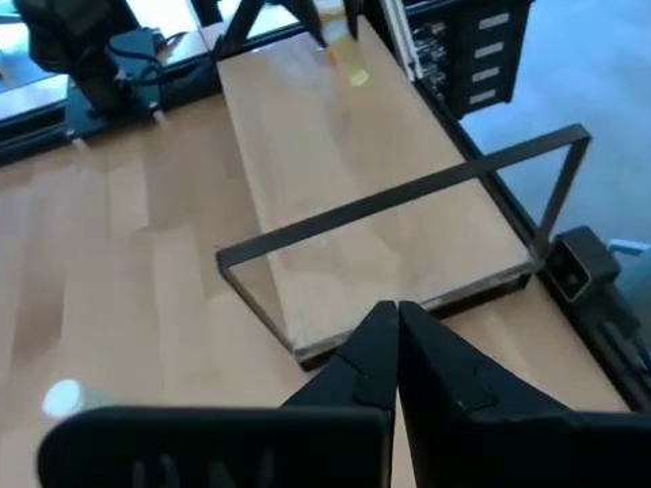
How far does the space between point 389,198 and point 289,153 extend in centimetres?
24.8

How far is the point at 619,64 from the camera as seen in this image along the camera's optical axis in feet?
5.500

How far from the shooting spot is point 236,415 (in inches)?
1.39

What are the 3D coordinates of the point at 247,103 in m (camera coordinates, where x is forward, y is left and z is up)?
(0.505, 0.087, 0.159)

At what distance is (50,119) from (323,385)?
0.692 meters

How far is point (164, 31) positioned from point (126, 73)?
16.0cm

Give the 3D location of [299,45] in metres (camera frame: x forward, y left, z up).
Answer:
(0.553, 0.032, 0.248)

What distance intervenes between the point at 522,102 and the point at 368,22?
1.321 metres

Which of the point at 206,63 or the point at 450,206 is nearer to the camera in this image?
the point at 450,206

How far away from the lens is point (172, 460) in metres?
0.036

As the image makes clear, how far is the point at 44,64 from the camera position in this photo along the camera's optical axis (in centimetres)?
51.8

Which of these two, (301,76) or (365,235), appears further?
(301,76)

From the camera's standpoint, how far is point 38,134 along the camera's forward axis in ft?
1.974

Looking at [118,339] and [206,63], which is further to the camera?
[206,63]

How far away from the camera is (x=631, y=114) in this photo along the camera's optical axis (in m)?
1.516

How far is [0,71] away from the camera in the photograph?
236.5cm

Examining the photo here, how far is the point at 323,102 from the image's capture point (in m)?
0.482

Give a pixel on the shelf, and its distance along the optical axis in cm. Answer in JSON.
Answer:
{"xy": [366, 232], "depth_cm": 37.5}
